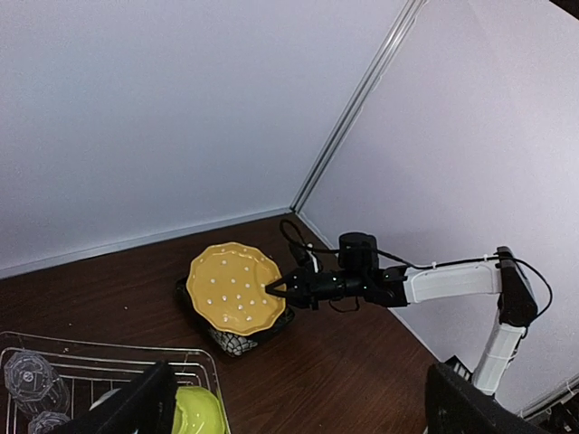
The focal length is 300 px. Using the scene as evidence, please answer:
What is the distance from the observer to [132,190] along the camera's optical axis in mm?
534

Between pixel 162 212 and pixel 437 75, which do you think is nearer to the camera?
pixel 162 212

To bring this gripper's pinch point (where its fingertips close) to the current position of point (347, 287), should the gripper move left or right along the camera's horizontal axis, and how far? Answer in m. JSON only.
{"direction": "right", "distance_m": 0.095}

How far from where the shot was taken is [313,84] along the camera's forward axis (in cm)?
68.4

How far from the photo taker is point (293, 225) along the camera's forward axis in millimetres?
913

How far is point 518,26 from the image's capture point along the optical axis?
0.508m

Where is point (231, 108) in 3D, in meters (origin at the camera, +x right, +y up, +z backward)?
(-0.134, 0.236, -0.575)

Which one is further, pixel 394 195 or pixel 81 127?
pixel 394 195

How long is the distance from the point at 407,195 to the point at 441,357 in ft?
1.670

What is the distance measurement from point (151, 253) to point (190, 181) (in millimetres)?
178

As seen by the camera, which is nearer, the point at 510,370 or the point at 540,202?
the point at 540,202

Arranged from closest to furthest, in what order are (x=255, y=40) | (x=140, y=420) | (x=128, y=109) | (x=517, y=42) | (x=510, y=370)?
(x=140, y=420)
(x=128, y=109)
(x=255, y=40)
(x=517, y=42)
(x=510, y=370)

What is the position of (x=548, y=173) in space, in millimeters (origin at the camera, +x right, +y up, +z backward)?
(611, 128, -558)

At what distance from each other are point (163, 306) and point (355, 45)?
0.746m

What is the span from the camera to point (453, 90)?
66.7cm

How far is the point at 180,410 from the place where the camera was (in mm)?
308

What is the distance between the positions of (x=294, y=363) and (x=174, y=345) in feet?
0.765

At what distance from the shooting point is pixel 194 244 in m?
0.683

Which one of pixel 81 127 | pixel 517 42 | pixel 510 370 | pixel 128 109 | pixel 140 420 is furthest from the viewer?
pixel 510 370

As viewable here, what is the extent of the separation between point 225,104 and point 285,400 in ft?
1.867

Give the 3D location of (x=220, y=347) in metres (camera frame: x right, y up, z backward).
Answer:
(-0.140, -0.222, -0.514)

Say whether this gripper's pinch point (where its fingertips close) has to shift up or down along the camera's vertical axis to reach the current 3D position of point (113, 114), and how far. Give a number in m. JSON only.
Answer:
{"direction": "up", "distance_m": 0.232}

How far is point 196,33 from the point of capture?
1.334 ft

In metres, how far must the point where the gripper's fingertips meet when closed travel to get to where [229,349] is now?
0.444

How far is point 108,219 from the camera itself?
531 millimetres

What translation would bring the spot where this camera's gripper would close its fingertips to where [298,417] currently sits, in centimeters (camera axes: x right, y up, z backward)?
(0.2, -28.7, -37.6)

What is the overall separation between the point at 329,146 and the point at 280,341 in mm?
591
